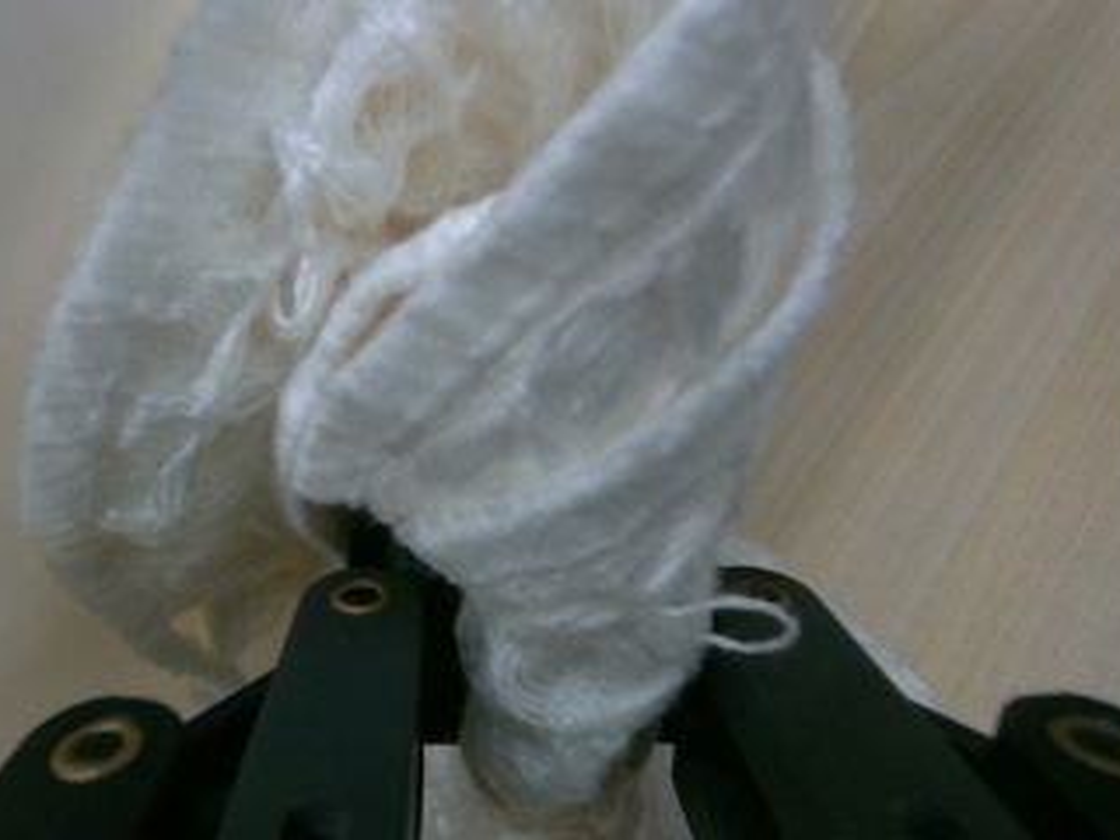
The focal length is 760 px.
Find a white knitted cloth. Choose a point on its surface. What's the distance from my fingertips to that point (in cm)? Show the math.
Where the fingertips would meet: at (516, 471), depth ≈ 11.4 cm
White knitted cloth: at (439, 306), depth ≈ 6.0 cm
Ahead = object depth − fingertip depth = 6.0 − 11.4 = -5.4 cm
Right of the fingertips ≈ -1.1 cm
Down from the fingertips ≈ -1.6 cm
Total distance = √(ahead² + right² + down²) = √((-5.4)² + (-1.1)² + (-1.6)²) = 5.7 cm
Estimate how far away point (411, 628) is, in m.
0.07
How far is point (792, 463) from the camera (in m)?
0.15
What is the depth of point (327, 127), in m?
0.07
